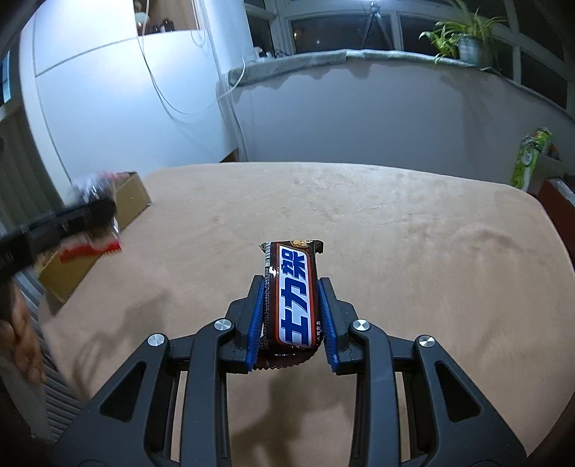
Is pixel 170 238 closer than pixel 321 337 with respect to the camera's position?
No

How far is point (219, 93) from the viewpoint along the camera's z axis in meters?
0.69

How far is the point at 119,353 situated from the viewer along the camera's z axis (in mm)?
138

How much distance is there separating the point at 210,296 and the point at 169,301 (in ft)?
0.15

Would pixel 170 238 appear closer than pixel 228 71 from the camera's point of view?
Yes

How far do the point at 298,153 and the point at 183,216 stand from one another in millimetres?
585

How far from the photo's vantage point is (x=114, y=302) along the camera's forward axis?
186mm

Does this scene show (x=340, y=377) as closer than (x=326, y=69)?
Yes

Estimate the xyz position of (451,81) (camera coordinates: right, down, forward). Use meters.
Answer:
(0.491, -0.439, 0.414)

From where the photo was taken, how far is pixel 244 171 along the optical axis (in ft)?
1.18

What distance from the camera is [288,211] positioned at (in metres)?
0.26

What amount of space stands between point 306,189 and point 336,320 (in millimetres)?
224

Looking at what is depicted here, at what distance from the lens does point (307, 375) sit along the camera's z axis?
122mm

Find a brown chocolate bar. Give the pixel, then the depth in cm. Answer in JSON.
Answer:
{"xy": [293, 294], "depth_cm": 10.2}

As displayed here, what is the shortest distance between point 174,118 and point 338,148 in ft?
1.79

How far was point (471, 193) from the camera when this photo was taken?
224 mm

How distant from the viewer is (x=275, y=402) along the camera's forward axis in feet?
0.36

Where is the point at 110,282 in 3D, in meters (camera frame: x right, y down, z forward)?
(-0.228, 0.071, 0.211)
